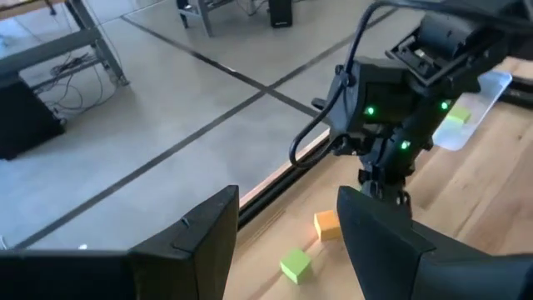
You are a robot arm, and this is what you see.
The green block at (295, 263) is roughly 37 mm across.
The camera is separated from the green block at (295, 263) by 343 mm.
